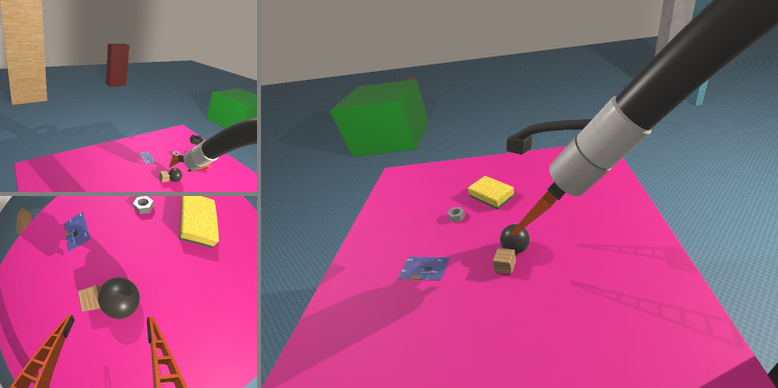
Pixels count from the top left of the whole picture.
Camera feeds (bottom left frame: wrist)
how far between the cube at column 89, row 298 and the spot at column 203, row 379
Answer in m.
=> ~0.240 m.
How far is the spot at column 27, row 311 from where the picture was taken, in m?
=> ~0.249 m.
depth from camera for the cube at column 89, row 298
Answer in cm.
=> ~17.6 cm.
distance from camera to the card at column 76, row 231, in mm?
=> ~228 mm.
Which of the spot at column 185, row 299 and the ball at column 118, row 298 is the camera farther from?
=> The spot at column 185, row 299.
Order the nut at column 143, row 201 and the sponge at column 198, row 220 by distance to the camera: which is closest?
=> The sponge.
